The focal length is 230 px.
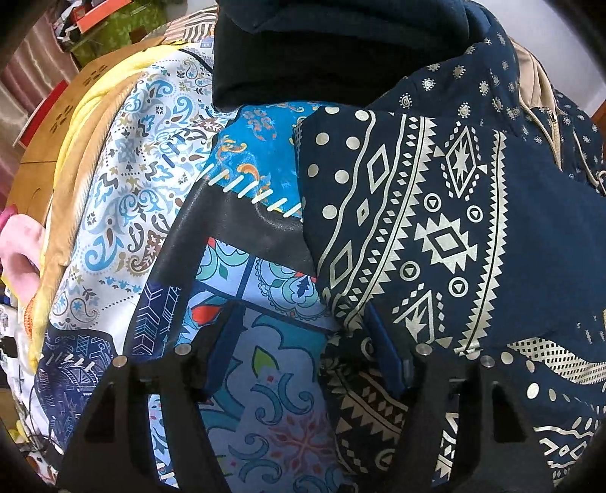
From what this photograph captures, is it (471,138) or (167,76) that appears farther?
(167,76)

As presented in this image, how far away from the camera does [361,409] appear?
8.5 centimetres

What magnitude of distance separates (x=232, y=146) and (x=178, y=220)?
0.180ft

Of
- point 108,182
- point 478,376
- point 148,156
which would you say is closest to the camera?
point 478,376

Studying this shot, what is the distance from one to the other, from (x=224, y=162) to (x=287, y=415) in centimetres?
14.5

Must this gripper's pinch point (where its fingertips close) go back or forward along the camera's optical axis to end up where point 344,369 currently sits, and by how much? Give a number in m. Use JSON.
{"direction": "back", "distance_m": 0.029}

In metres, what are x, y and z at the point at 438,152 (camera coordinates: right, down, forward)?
(0.080, -0.055, 0.113)

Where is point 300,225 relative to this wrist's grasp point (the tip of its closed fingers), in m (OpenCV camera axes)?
(-0.001, -0.046, 0.001)

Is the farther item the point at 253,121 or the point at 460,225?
the point at 253,121

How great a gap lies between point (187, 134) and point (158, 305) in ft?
0.393

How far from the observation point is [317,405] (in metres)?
0.098

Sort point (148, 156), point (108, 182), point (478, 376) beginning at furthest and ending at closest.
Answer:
1. point (148, 156)
2. point (108, 182)
3. point (478, 376)

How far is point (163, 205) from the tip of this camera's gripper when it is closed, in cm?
11.0

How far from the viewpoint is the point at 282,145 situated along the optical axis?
0.142m

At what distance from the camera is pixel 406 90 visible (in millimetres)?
126

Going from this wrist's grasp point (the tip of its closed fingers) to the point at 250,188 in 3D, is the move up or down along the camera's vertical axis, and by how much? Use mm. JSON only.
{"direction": "up", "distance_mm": 67}

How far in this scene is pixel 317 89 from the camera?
0.159m

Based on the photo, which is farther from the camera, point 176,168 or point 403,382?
point 176,168

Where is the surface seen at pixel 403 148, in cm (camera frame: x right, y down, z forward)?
(5.8, -5.5, 11.6)

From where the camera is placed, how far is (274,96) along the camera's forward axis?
161 millimetres

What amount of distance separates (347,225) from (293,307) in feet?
0.180

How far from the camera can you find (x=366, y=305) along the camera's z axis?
104mm

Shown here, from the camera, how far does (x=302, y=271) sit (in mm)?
132

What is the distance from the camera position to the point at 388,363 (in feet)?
0.246

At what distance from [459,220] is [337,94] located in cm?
13.9

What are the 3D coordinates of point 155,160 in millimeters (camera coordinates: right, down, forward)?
(-103, -58, 131)

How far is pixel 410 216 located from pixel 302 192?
61 mm
